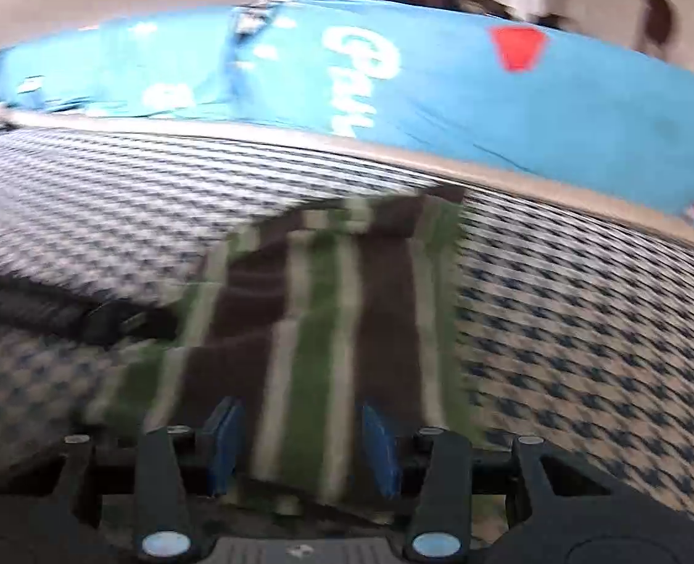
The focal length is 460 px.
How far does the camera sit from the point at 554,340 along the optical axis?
283 mm

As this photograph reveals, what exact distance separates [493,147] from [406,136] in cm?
9.8

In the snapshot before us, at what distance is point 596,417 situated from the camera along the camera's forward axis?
0.234 metres

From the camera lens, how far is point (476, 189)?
44.2 centimetres

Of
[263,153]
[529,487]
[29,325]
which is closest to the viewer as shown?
[529,487]

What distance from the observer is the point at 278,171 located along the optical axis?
470mm

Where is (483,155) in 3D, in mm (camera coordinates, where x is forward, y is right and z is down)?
(470, 149, -136)

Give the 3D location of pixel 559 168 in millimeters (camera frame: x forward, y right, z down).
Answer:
(441, 226, -121)

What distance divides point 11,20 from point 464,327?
158.9 centimetres

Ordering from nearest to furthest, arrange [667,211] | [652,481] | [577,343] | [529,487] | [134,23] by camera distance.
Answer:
[529,487], [652,481], [577,343], [667,211], [134,23]

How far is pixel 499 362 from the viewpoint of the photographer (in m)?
0.271

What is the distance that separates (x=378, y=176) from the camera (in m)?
0.458

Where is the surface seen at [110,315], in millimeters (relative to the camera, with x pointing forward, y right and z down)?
(137, -78, 10)

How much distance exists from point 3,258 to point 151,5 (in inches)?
56.87

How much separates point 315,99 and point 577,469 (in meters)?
0.521

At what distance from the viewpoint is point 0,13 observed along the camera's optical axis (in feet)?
3.130

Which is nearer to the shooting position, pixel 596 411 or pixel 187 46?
pixel 596 411

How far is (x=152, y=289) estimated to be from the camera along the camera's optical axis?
13.12 inches

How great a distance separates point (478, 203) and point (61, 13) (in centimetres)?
151.3

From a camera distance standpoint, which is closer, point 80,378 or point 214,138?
point 80,378

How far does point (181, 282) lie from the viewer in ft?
1.112

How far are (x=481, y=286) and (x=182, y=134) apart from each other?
0.452 metres

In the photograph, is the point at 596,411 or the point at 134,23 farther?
the point at 134,23
